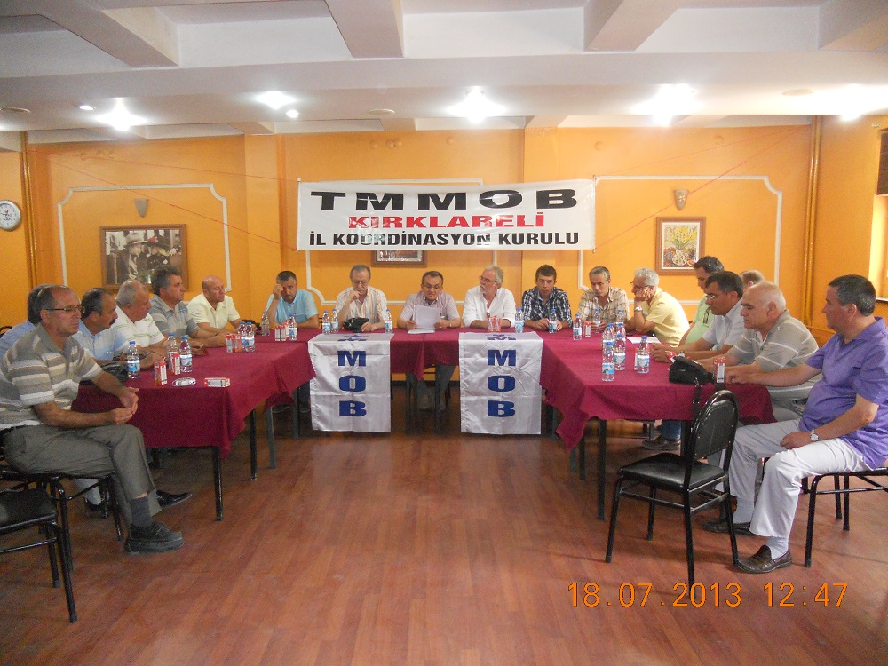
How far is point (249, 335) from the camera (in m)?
5.08
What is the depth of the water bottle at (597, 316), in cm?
603.9
